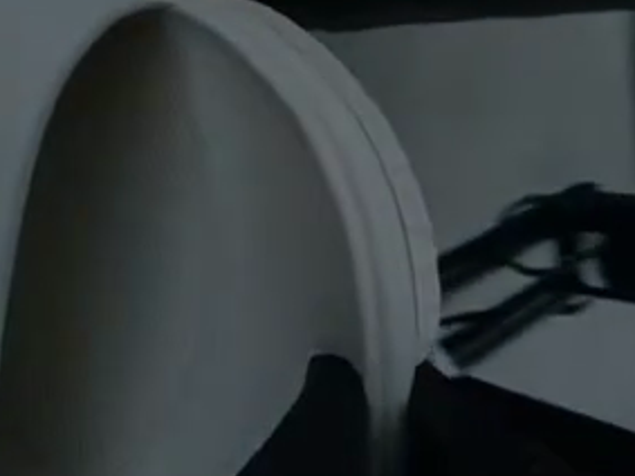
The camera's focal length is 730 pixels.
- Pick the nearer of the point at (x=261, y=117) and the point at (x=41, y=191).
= point at (x=261, y=117)
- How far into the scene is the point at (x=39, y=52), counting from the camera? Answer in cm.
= 10.4
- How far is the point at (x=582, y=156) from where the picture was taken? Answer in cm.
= 185.1
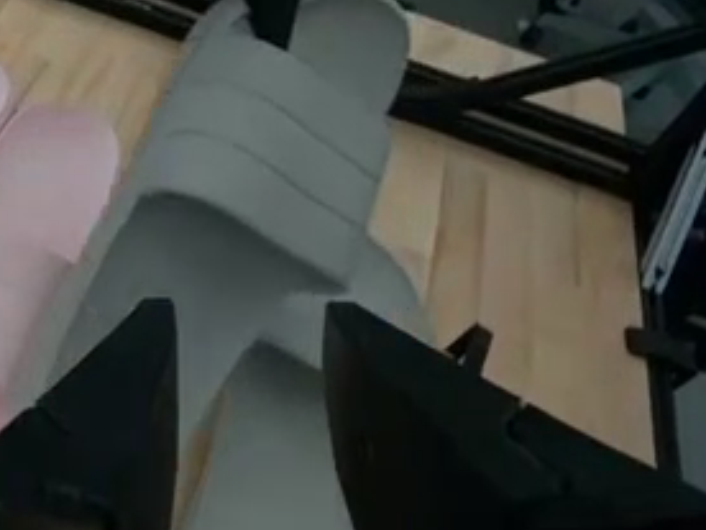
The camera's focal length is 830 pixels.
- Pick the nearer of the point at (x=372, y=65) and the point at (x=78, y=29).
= point at (x=372, y=65)
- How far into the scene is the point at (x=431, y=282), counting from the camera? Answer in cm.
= 74.9
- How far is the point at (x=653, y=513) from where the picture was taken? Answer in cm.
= 6.3
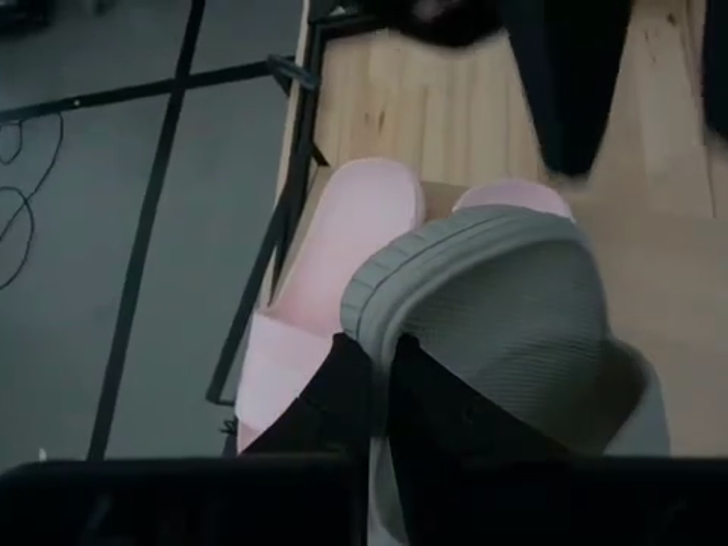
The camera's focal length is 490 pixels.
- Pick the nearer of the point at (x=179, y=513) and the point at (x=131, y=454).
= point at (x=179, y=513)
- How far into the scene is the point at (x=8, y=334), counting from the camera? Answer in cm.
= 182.3
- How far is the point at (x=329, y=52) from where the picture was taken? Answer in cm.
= 62.4
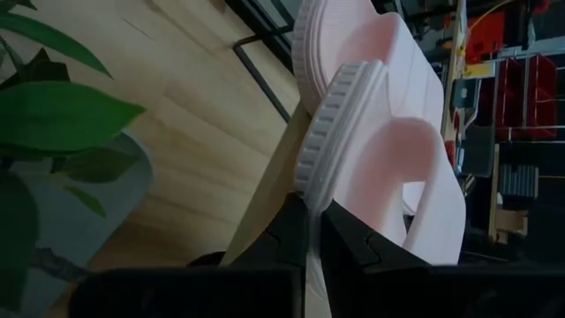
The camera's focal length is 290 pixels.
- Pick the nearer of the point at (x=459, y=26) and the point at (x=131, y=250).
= point at (x=131, y=250)
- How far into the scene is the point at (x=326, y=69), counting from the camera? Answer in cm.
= 14.6
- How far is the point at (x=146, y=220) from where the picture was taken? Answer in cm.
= 25.5
